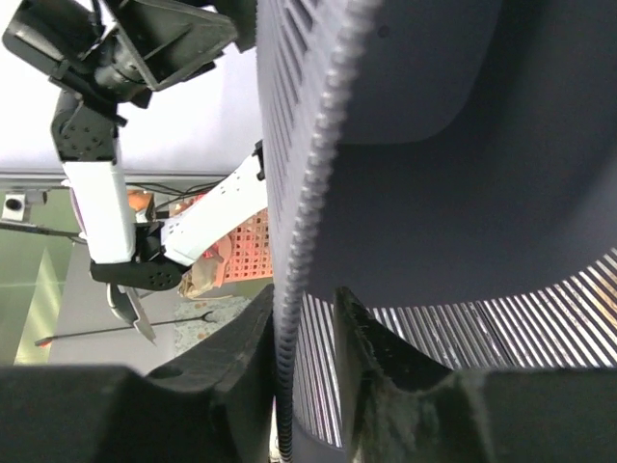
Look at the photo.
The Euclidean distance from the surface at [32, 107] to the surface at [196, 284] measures 20.5 inches.
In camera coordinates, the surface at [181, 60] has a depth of 12.7 inches.
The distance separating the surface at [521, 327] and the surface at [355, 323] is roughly 11.6 inches.
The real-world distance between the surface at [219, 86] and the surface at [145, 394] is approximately 32.3 inches.
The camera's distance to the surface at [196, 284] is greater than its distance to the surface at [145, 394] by 39.9 inches.
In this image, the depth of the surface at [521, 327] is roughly 13.3 inches.
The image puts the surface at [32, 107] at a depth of 28.0 inches.
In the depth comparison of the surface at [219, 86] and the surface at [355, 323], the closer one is the surface at [355, 323].
